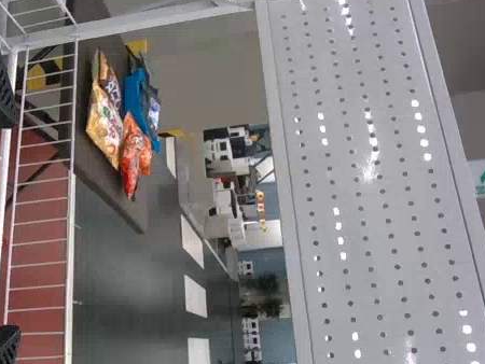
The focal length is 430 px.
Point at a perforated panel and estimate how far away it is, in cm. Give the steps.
Position in the image: (395, 227)
Endpoints: (286, 245), (482, 223)
Size in the image = √((482 - 286)² + (245 - 223)²) = 197 px
Actual size ≈ 18.8 cm
Distance = focal length · actual size / size in the image = 430 · 18.8 / 197 = 41.0 cm
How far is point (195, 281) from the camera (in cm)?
630.7
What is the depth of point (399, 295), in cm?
40.7
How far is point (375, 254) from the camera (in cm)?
42.3
